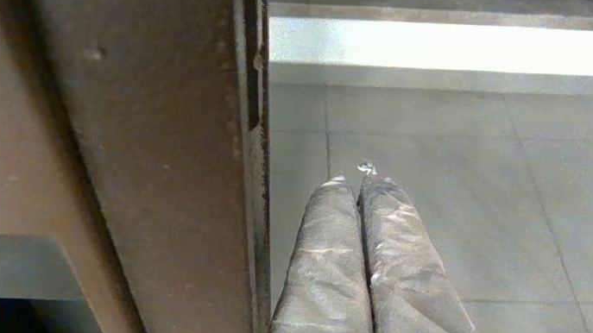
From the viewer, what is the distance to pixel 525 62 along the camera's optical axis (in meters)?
1.803

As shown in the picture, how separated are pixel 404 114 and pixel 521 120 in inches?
14.46

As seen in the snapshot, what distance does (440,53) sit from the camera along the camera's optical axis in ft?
5.827

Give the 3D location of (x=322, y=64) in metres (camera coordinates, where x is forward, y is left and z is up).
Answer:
(1.805, -0.081, 0.317)

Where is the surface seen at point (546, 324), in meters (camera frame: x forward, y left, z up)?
(1.250, -0.576, -0.364)

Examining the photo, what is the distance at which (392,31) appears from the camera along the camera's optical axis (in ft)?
5.642

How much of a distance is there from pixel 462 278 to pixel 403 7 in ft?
2.624

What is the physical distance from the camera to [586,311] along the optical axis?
4.194 feet

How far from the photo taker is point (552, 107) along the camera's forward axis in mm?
1802

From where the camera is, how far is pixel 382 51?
1.771 metres

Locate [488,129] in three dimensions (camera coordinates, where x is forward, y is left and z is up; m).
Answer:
(1.712, -0.580, 0.109)

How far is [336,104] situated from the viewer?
5.779 ft

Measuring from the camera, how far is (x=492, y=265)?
135.9 cm

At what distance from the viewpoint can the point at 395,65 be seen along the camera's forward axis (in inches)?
71.35
